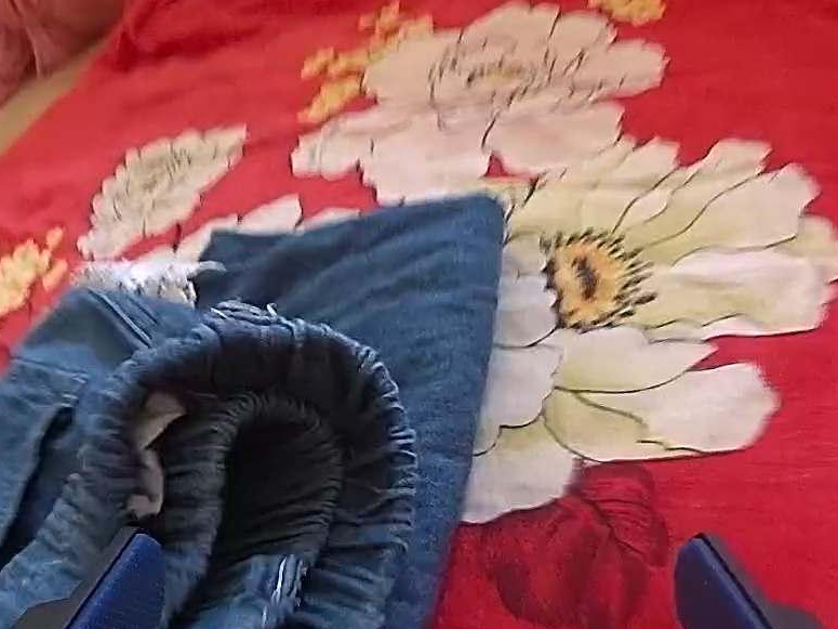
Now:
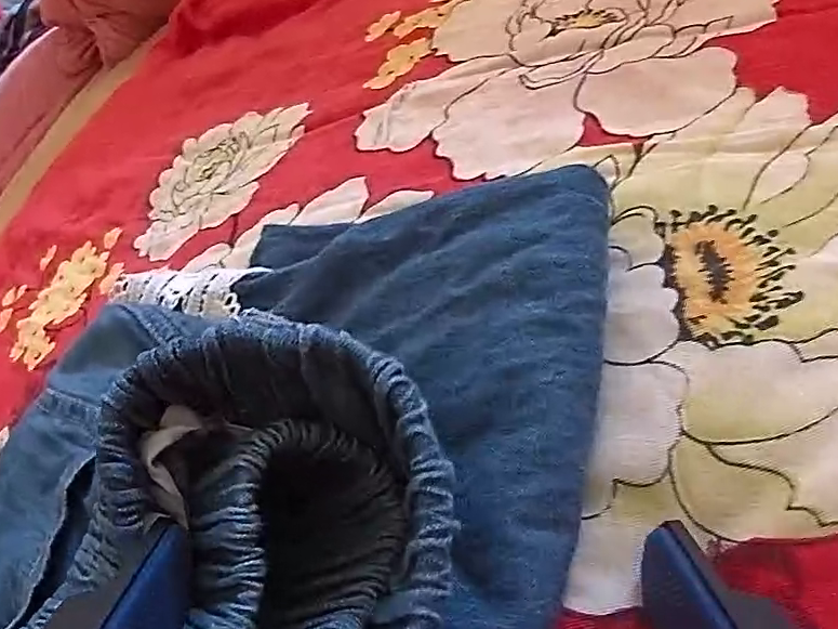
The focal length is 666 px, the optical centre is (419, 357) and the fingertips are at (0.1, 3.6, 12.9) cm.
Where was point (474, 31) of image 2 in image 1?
[399, 76]
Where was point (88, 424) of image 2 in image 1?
[53, 389]
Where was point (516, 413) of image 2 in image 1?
[425, 371]
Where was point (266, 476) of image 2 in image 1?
[235, 440]
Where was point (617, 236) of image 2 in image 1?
[510, 252]
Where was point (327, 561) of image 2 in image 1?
[280, 498]
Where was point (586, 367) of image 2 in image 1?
[481, 342]
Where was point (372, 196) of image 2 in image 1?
[305, 211]
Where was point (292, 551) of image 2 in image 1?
[246, 491]
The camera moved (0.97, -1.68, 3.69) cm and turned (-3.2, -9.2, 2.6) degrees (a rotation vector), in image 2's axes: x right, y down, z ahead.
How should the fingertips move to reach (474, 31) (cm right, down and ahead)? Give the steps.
In image 1: (399, 76)
Lens distortion: too large to triangulate
Estimated depth ≈ 27.3 cm
Right of the camera ≈ 2.5 cm
Down from the camera ≈ -14.6 cm
From the fingertips = (right, down, depth) - fingertips = (2.5, -14.6, 27.3) - (0.1, 3.6, 12.9) = (2.4, -18.2, 14.4) cm
Is that point where the fingertips would close? no
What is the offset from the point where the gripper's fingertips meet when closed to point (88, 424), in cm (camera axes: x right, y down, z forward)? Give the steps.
In image 1: (53, 389)
Lens distortion: too large to triangulate
Estimated depth ≈ 15.9 cm
Right of the camera ≈ -8.7 cm
Down from the camera ≈ 1.8 cm
From the fingertips = (right, down, depth) - fingertips = (-8.7, 1.8, 15.9) - (0.1, 3.6, 12.9) = (-8.8, -1.8, 3.0) cm
Is that point where the fingertips would close? no
